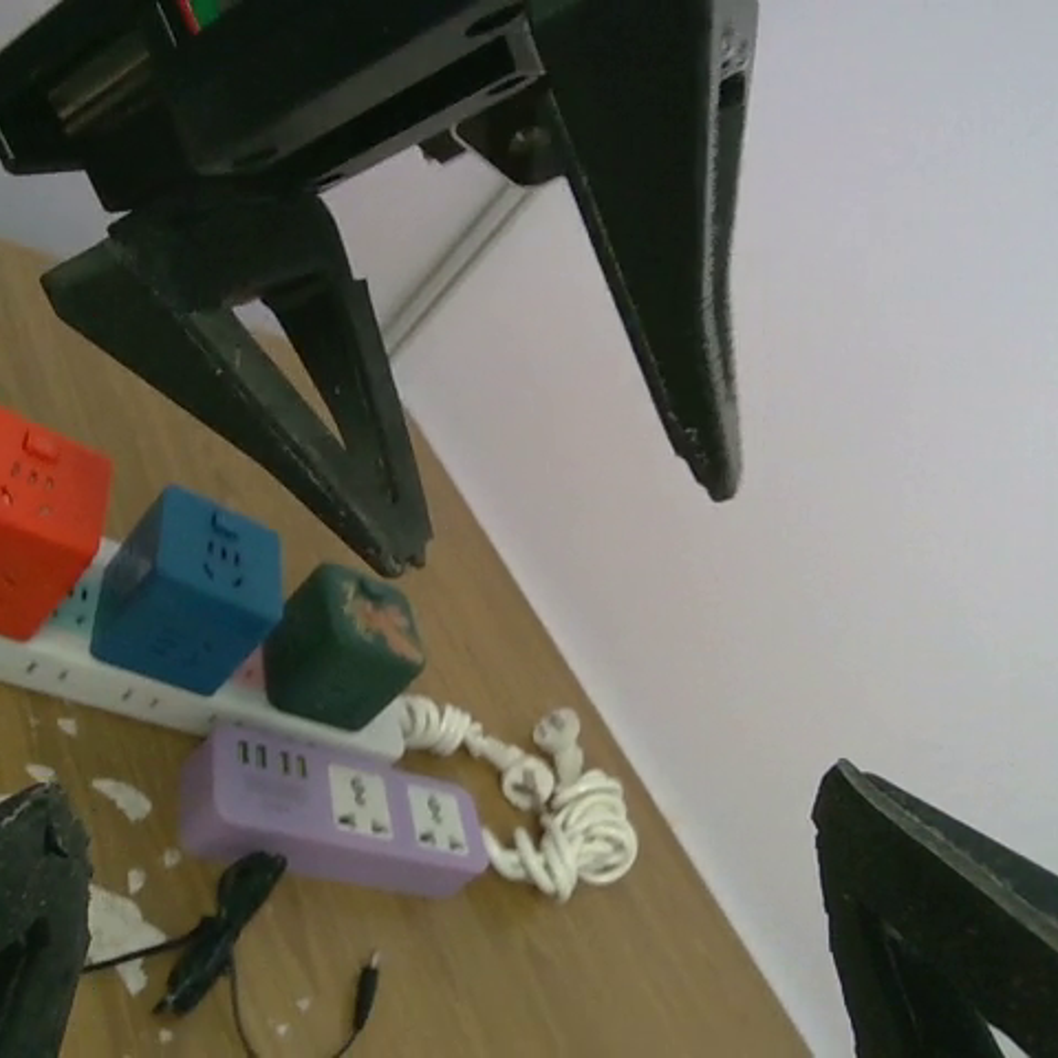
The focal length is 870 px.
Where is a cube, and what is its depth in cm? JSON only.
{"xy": [192, 585], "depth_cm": 34.2}
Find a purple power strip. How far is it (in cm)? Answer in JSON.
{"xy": [353, 821], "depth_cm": 39.9}
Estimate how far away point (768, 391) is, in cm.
66.3
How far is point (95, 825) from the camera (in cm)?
34.5
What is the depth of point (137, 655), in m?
0.362
